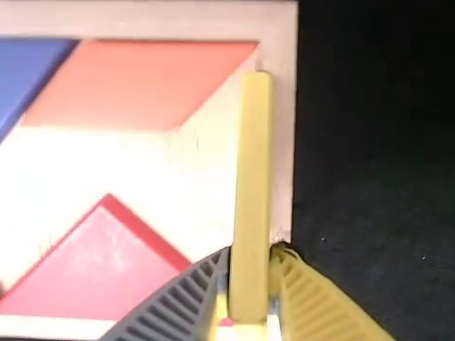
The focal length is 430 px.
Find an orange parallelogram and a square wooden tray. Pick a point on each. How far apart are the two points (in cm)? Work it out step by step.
Orange parallelogram: at (138, 84), depth ≈ 13.9 cm
Square wooden tray: at (281, 26), depth ≈ 12.8 cm
Gap in the image plane ≈ 4.8 cm
Depth gap = 13.9 - 12.8 = 1.1 cm
Total distance = √(gap in the image plane² + depth gap²) = √(4.8² + 1.1²) = 4.9 cm
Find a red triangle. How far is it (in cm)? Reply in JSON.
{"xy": [99, 261], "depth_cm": 16.6}
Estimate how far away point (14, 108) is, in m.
0.144
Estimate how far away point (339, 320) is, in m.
0.100
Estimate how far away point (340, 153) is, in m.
0.144
